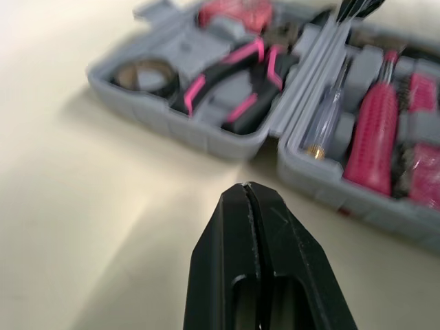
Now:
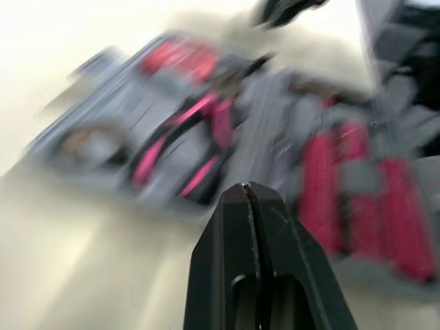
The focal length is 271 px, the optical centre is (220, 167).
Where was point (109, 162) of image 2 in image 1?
[160, 92]
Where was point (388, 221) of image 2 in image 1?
out of view
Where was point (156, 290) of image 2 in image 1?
[194, 207]
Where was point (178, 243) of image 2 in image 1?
[219, 169]
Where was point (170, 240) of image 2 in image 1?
[211, 166]
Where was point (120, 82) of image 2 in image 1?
[176, 26]
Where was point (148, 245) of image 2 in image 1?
[191, 168]
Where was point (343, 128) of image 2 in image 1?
[410, 81]
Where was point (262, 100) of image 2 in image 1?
[319, 50]
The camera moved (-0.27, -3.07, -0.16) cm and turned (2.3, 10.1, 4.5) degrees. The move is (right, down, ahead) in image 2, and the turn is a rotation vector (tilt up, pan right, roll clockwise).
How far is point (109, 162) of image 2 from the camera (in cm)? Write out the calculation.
In image 1: (160, 92)
Lens distortion: small
Corrected for the turn = (160, 92) rotated by (-2.3, -10.1, -4.5) degrees = (103, 107)
Shift in y = 107 - 162 = -55 px
Pixels from centre = 107 - 167 = -60 px
Depth = (focal length × move down - pixels from centre × move ahead) / shift = (271 × (-3.07) - (-60) × (-0.16)) / (-55) = (-831.97 - 9.6) / (-55) = -841.57 / (-55) = 15.3 cm
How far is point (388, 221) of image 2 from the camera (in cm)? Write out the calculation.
In image 1: out of view, so can't triangulate
Depth ≈ 15.7 cm
